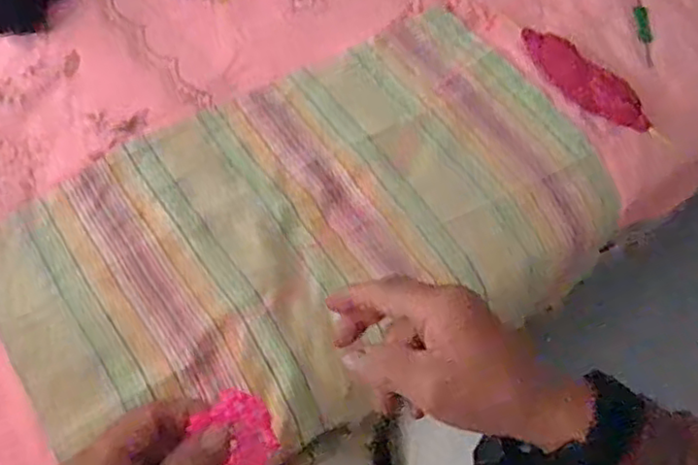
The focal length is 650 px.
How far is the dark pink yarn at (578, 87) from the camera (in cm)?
72.2
